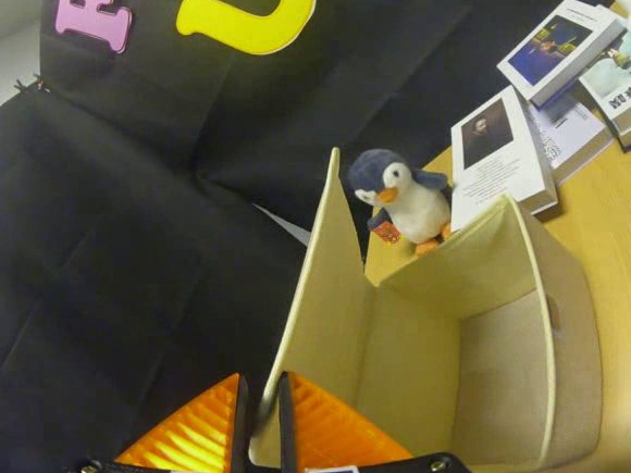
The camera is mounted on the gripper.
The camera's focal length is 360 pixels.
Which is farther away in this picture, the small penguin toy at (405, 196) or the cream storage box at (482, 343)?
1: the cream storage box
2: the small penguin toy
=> 2
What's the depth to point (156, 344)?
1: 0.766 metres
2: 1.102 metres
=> 1
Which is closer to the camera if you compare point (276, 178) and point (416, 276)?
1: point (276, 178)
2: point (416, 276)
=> 2
